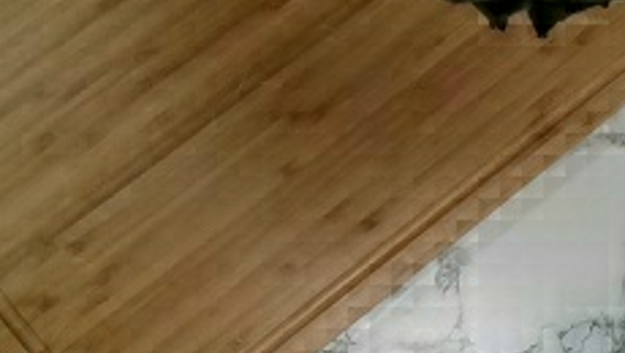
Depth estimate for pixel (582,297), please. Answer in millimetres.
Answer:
Approximately 449 mm.
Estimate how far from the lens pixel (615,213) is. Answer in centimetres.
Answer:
Somewhere near 45.5 cm.
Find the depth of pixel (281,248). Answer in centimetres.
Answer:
Close to 45.6 cm.
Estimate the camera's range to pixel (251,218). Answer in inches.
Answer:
The camera is 18.1 in from pixel (251,218).
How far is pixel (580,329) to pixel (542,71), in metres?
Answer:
Around 0.143 m.
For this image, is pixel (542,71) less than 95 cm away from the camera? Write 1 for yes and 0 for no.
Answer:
1
